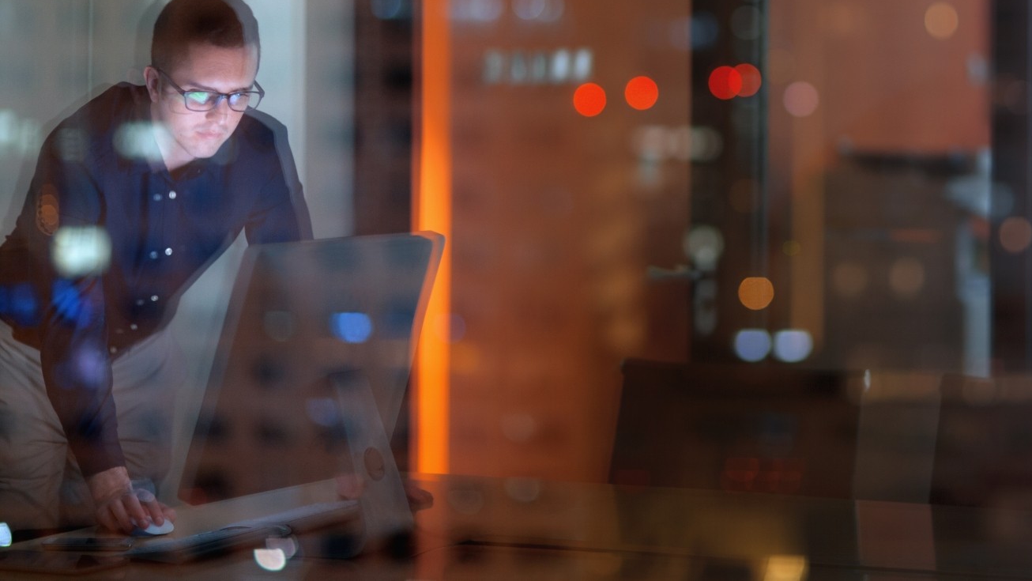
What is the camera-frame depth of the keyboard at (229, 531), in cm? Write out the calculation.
Edges: (130, 558), (358, 508)
Real size across the line of sight ≈ 33.7 cm
Size in pixels = √((358 - 130)² + (558 - 508)²) = 233 px
Focal length ≈ 4050 px
Distance from the camera = focal length × real size / size in pixels = 4050 × 33.7 / 233 = 585.8 cm
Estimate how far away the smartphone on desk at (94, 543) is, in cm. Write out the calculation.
Edges: (44, 539), (134, 543)
Real size across the line of sight ≈ 12.9 cm
Size in pixels = √((134 - 44)² + (543 - 539)²) = 90 px
Distance from the camera = focal length × real size / size in pixels = 4050 × 12.9 / 90 = 580.5 cm
